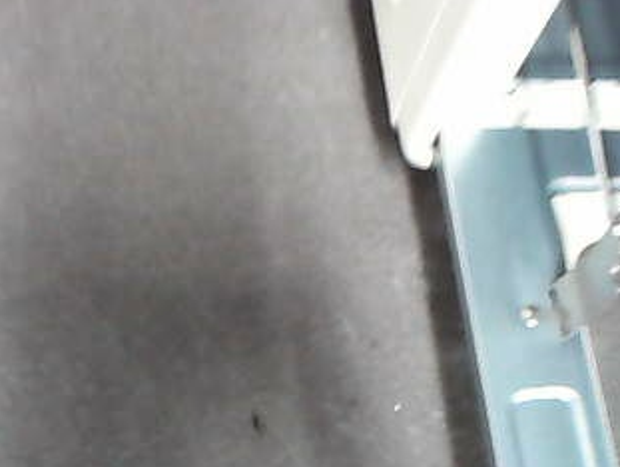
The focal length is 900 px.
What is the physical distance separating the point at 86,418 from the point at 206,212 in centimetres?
7.1

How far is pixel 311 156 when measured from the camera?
0.29 metres

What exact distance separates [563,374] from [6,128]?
0.17 meters

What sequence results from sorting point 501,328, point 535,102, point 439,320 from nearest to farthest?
1. point 501,328
2. point 535,102
3. point 439,320

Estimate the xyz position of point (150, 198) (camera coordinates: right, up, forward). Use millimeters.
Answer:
(-47, 10, 277)

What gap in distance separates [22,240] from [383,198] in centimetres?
10.8

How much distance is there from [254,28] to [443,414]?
5.59 inches

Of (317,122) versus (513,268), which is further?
(317,122)

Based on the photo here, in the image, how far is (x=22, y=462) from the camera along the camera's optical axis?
0.24 metres

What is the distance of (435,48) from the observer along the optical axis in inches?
9.35

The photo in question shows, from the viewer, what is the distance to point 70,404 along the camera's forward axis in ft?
0.81

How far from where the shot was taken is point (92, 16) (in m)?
0.30

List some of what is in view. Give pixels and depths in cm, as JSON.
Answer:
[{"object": "table", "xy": [40, 352], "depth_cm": 25.1}]

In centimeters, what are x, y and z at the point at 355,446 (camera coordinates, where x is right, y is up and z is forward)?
(1.3, -6.0, 25.2)

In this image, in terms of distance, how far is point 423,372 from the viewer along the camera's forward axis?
0.870 ft

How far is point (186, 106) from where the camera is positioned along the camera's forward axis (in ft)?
0.96

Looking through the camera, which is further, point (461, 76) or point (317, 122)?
point (317, 122)

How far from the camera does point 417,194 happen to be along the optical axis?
0.962 ft
